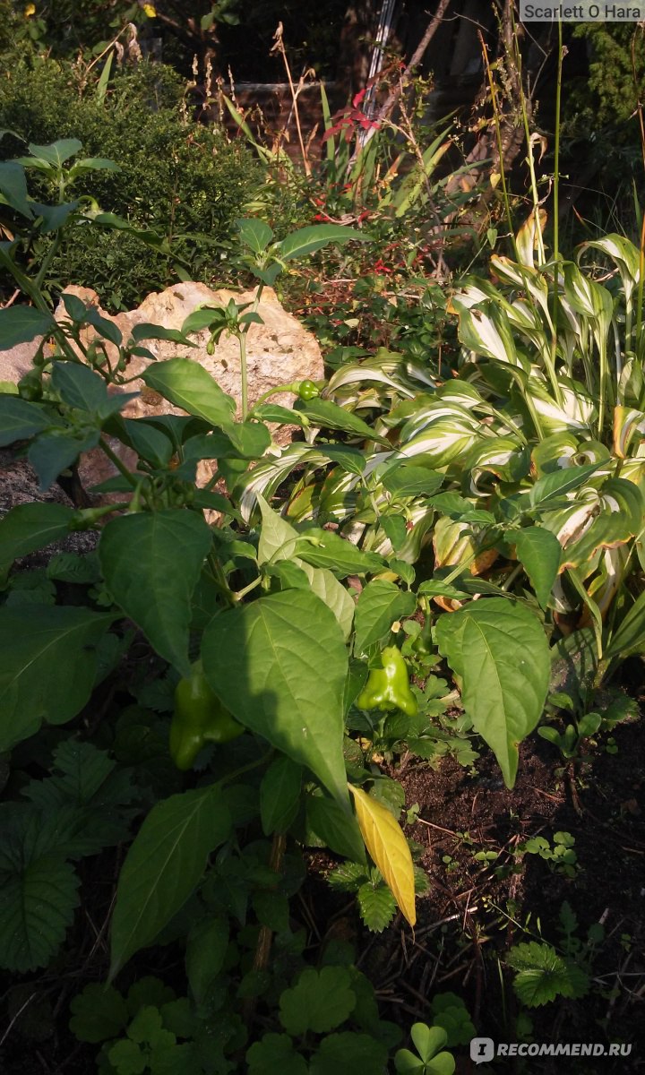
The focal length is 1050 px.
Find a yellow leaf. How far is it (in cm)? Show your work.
Location: (387, 849)
Endpoints: (350, 784), (415, 921)
Size in the image = sqrt((415 - 350)**2 + (921 - 784)**2) = 152 px
True size ~ 7.8 cm
Distance = focal length * true size / size in the image = 1050 * 7.8 / 152 = 53.9 cm
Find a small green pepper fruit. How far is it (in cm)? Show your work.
Location: (198, 718)
Endpoints: (189, 768), (201, 662)
Size in the image = sqrt((201 - 189)**2 + (768 - 662)**2) = 107 px
True size ~ 5.0 cm
Distance = focal length * true size / size in the image = 1050 * 5.0 / 107 = 49.1 cm
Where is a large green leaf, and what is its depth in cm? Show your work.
Location: (284, 677)
Endpoints: (249, 604), (348, 806)
Size in the image = sqrt((348 - 249)**2 + (806 - 604)**2) = 225 px
True size ~ 9.4 cm
Distance = focal length * true size / size in the image = 1050 * 9.4 / 225 = 43.9 cm
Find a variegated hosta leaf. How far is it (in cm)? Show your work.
Location: (381, 377)
Endpoints: (328, 383), (431, 374)
Size in the image = sqrt((431 - 328)**2 + (383 - 374)**2) = 103 px
True size ~ 9.6 cm
Distance = focal length * true size / size in the image = 1050 * 9.6 / 103 = 97.9 cm
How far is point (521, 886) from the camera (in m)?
0.611
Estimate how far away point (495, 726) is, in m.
0.499
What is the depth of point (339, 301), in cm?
119.3
